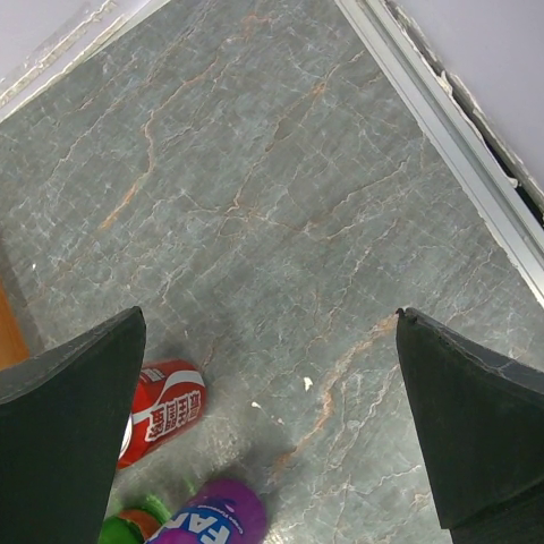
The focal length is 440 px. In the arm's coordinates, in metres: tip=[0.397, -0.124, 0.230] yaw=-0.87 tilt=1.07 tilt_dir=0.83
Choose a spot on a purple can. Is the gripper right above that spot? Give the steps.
Purple can: at (212, 516)
Where the gripper would land: (333, 336)
Offset right in the picture ≈ -0.076 m
Offset up in the picture ≈ -0.119 m
Picture right, in the arm's axes = (cos(yaw), sin(yaw)) = (cos(-0.87), sin(-0.87)) = (0.645, -0.764)
Picture up, in the arm's axes = (-sin(yaw), cos(yaw)) = (0.764, 0.645)
Move = offset right × picture right + offset up × picture up = -0.076 × (0.645, -0.764) + (-0.119) × (0.764, 0.645) = (-0.140, -0.019) m
New position = tip + move = (0.397, -0.124) + (-0.140, -0.019) = (0.257, -0.143) m
Length of the move = √((-0.140)² + (-0.019)²) = 0.141 m
Lined up (within 0.02 m)? 0.141 ≥ 0.02, so no
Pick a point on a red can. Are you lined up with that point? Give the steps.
Red can: at (163, 411)
Where the gripper would land: (333, 336)
Offset right in the picture ≈ -0.104 m
Offset up in the picture ≈ -0.051 m
Picture right, in the arm's axes = (cos(yaw), sin(yaw)) = (cos(-0.87), sin(-0.87)) = (0.645, -0.764)
Picture up, in the arm's axes = (-sin(yaw), cos(yaw)) = (0.764, 0.645)
Move = offset right × picture right + offset up × picture up = -0.104 × (0.645, -0.764) + (-0.051) × (0.764, 0.645) = (-0.106, 0.047) m
New position = tip + move = (0.397, -0.124) + (-0.106, 0.047) = (0.291, -0.077) m
Length of the move = √((-0.106)² + 0.047²) = 0.116 m
Lined up (within 0.02 m)? 0.116 ≥ 0.02, so no
